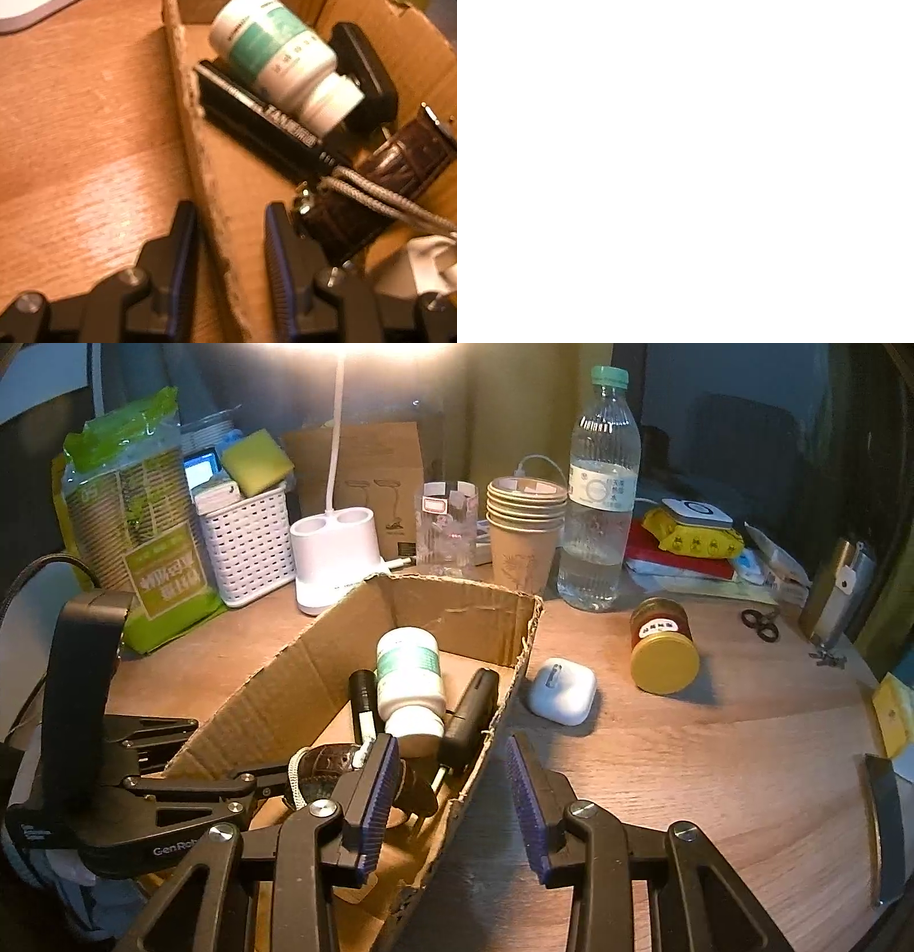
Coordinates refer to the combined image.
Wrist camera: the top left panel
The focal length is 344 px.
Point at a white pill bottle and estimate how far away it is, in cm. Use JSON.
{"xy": [280, 58], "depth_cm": 14.8}
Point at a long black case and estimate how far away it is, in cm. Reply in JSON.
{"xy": [258, 119], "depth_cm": 14.8}
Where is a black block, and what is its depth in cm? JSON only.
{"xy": [364, 69], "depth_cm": 16.6}
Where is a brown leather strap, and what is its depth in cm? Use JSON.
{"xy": [417, 153], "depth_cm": 9.8}
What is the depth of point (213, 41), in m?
0.164
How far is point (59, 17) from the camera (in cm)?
19.4
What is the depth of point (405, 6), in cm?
15.9
